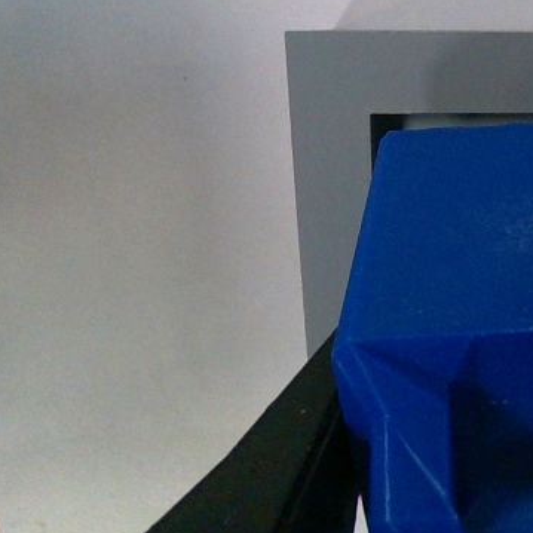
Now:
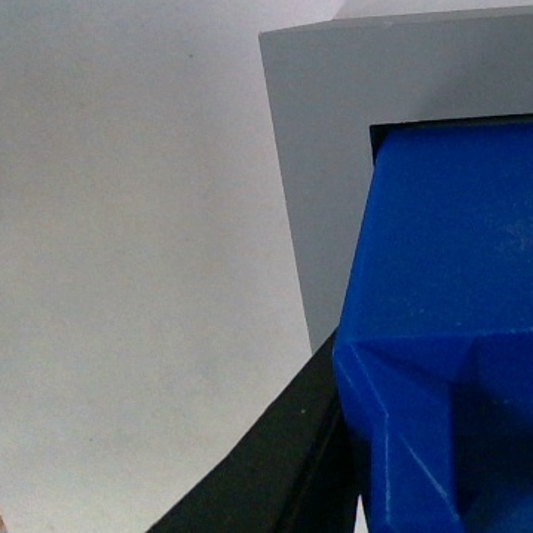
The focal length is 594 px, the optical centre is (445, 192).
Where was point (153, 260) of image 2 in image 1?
[146, 264]
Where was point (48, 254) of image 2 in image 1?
[48, 260]
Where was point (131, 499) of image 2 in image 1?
[120, 494]
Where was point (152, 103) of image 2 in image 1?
[148, 121]
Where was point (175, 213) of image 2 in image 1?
[168, 220]
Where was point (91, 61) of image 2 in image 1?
[93, 83]
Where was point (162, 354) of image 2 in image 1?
[153, 352]
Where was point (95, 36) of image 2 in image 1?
[97, 61]
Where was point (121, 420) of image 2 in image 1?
[112, 417]
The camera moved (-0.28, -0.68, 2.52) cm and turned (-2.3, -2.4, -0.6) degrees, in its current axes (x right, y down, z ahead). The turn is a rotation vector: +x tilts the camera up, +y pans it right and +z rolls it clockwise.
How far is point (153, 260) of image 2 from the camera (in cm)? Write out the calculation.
Same point in image 1: (146, 264)
Lens distortion: small
With the camera's turn undone = (146, 264) rotated by (2.3, 2.4, 0.6) degrees = (177, 236)
Disparity in x = 177 − 153 = 24 px
Pixels from centre = 177 − 445 = -268 px
Depth = (focal length × move right − pixels from centre × move ahead) / disparity = (594 × (-0.28) − (-268) × 2.52) / 24 = (-166.32 − (-675.36)) / 24 = 509.04 / 24 = 21.2 cm
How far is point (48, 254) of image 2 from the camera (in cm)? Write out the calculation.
Same point in image 1: (48, 260)
Lens distortion: too large to triangulate
Depth by eye ≈ 20.8 cm
